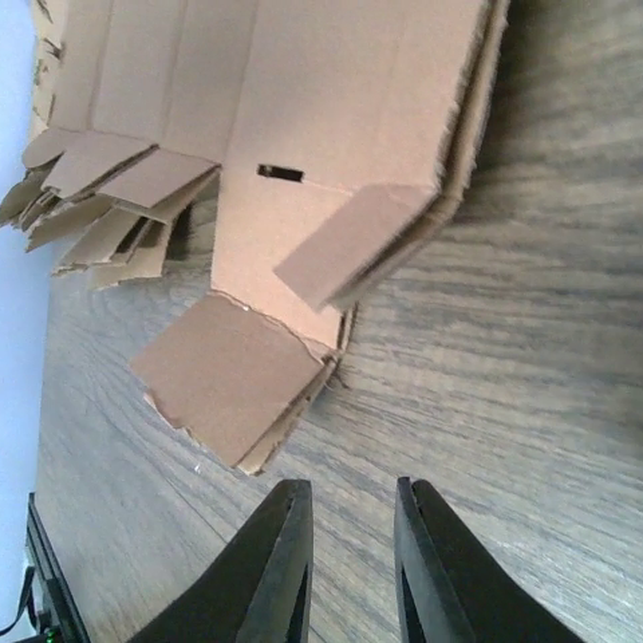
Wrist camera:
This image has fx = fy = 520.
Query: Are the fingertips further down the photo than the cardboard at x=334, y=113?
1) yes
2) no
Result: 1
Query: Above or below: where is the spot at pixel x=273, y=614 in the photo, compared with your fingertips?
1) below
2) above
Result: 1
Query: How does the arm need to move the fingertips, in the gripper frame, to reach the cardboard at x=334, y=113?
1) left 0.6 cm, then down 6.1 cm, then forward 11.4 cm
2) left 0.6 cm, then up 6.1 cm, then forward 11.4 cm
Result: 2
